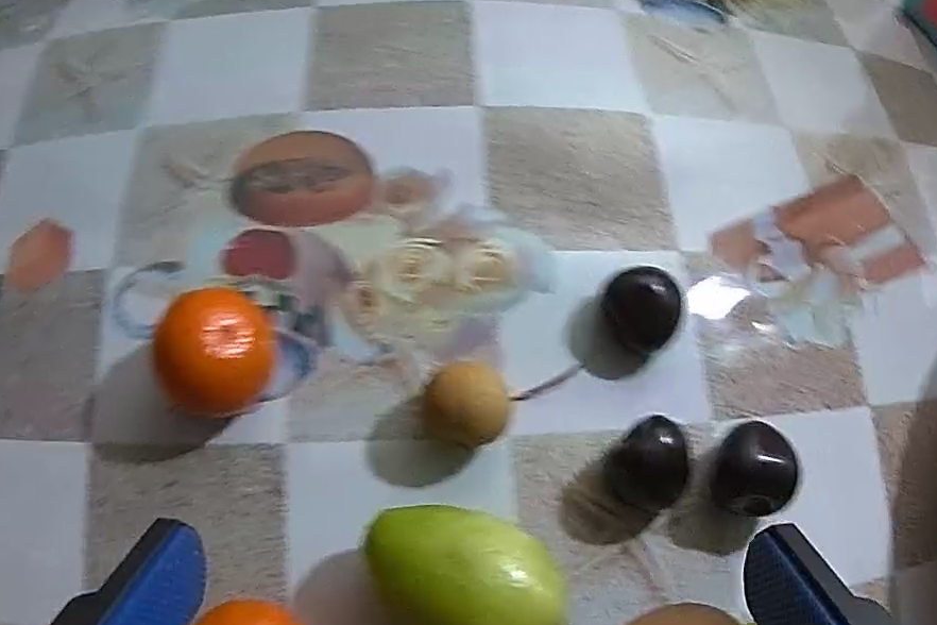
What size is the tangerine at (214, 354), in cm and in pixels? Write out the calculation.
True span ≈ 3.6 cm
Opposite edges: (214, 287), (214, 416)
Apparent span = 416 − 287 = 129 px
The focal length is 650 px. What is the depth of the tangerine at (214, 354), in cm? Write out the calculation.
Depth = focal length × true span / apparent span = 650 × 3.6 / 129 = 18.1 cm
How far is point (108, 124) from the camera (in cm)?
22.6
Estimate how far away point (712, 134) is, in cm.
24.3
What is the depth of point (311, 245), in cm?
21.2
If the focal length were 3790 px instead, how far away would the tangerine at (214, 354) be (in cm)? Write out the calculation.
Depth = focal length × true span / apparent span = 3790 × 3.6 / 129 = 105.8 cm
